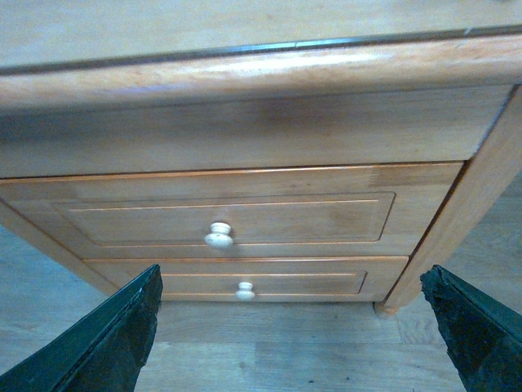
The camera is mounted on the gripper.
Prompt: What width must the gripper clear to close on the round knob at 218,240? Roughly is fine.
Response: ~2 centimetres

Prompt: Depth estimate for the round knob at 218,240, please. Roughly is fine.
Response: ~27 centimetres

